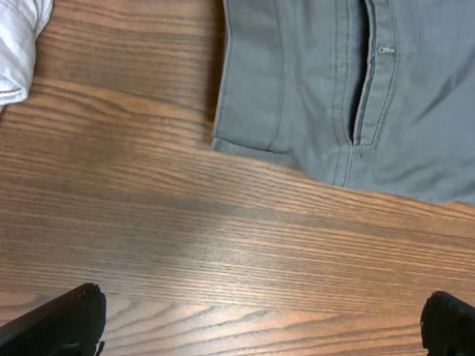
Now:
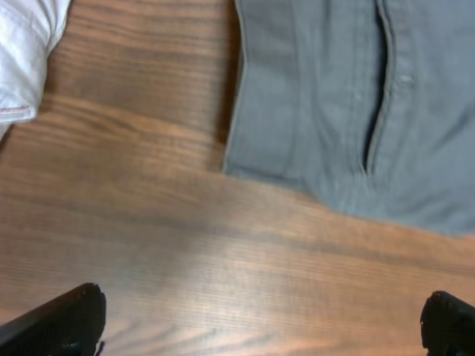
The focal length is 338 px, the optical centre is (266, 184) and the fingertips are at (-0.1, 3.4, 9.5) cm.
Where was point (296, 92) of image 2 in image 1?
[281, 65]
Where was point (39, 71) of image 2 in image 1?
[28, 54]
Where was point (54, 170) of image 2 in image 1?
[47, 152]
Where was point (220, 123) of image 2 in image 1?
[209, 102]
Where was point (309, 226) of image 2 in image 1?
[301, 200]
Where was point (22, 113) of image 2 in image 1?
[13, 95]
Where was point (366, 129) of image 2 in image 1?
[352, 101]
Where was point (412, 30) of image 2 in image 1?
[391, 1]
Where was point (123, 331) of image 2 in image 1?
[123, 311]
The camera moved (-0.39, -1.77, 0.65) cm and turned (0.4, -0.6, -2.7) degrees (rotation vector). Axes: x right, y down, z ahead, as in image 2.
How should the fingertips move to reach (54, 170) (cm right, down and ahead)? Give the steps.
Same point in image 1: (47, 152)
Lens distortion: small
With the camera's turn undone = (47, 152) rotated by (-0.4, 0.6, 2.7) degrees = (54, 144)
Shift in y = 144 - 170 = -26 px
Pixels from centre = 144 - 184 = -40 px
Depth = (focal length * move down - pixels from centre * move ahead) / shift = (338 * (-1.77) - (-40) * 0.65) / (-26) = (-598.26 - (-26)) / (-26) = -572.26 / (-26) = 22.0 cm
Right of the camera: about -14.0 cm
Down from the camera: about -0.9 cm
Offset = (right, down, depth) - fingertips = (-14.0, -0.9, 22.0) - (-0.1, 3.4, 9.5) = (-13.9, -4.3, 12.5) cm
Is that point where the fingertips would close? no
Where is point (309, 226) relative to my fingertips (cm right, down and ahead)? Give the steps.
Same point in image 1: (301, 200)
Lens distortion: small
With the camera's turn undone = (301, 200) rotated by (-0.4, 0.6, 2.7) degrees = (304, 204)
Shift in y = 204 - 226 = -22 px
Pixels from centre = 204 - 184 = 20 px
Depth = (focal length * move down - pixels from centre * move ahead) / shift = (338 * (-1.77) - 20 * 0.65) / (-22) = (-598.26 - 13) / (-22) = -611.26 / (-22) = 27.8 cm
Right of the camera = (x - centre x) * depth / focal length = (309 - 266) * 27.8 / 338 = 3.5 cm
Down from the camera = (y - centre y) * depth / focal length = (226 - 184) * 27.8 / 338 = 3.5 cm
Offset = (right, down, depth) - fingertips = (3.5, 3.5, 27.8) - (-0.1, 3.4, 9.5) = (3.6, 0.1, 18.3) cm
Is that point where the fingertips would close? no
